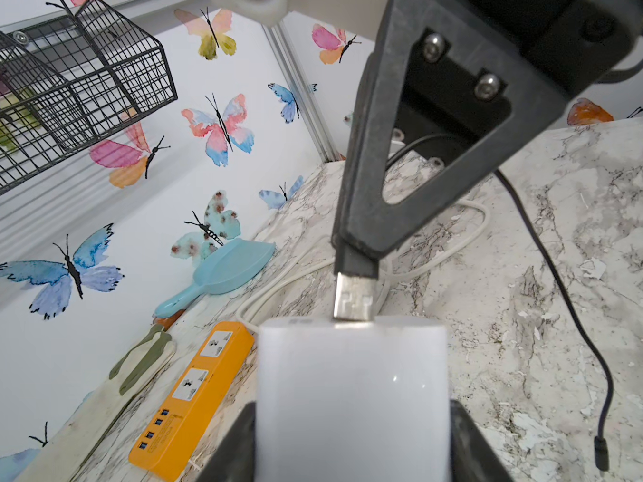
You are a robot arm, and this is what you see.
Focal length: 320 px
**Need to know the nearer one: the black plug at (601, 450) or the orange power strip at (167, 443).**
the black plug

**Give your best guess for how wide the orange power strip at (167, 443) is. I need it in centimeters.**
around 5 cm

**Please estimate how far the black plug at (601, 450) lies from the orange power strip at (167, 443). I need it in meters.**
around 0.36 m

